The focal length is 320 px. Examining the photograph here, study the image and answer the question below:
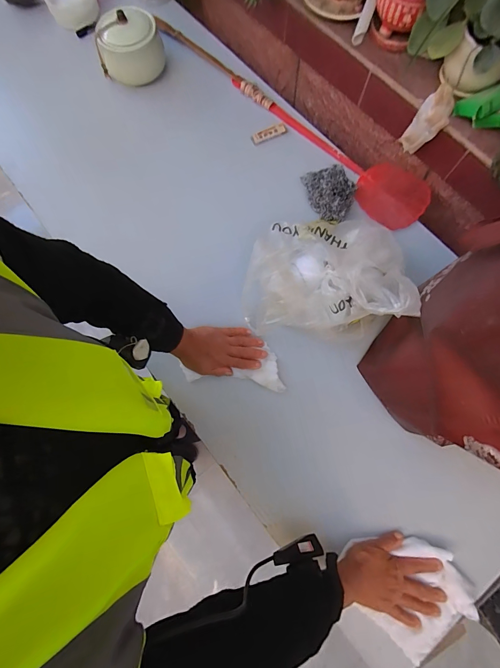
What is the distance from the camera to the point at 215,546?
1126 mm

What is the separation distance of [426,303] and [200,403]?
1.298ft

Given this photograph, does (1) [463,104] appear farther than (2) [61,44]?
No

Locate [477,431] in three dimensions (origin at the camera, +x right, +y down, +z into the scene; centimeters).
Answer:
(23.9, 10.2, 33.6)

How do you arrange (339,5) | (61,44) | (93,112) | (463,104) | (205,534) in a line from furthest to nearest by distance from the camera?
(205,534) → (93,112) → (61,44) → (339,5) → (463,104)

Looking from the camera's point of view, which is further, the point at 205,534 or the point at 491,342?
the point at 205,534

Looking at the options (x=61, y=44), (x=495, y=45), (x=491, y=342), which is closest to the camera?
(x=491, y=342)

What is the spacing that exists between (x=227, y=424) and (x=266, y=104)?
712 mm

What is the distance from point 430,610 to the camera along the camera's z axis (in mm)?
482

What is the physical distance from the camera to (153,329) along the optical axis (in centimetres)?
48.2

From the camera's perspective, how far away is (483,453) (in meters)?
0.34

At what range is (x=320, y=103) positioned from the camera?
783mm

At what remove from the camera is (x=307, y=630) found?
1.215ft

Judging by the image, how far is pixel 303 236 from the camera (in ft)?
1.82

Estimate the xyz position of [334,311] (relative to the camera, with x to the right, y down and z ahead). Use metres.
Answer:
(0.146, -0.038, 0.551)

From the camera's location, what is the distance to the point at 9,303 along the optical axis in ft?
0.70

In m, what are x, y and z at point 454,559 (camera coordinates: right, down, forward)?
(0.316, 0.349, 0.496)

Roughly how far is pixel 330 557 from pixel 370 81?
83.0 centimetres

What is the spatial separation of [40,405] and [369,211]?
26.77 inches

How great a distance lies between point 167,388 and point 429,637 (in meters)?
0.56

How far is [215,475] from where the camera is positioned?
128.1cm

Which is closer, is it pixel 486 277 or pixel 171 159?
pixel 486 277

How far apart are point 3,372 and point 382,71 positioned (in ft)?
2.52
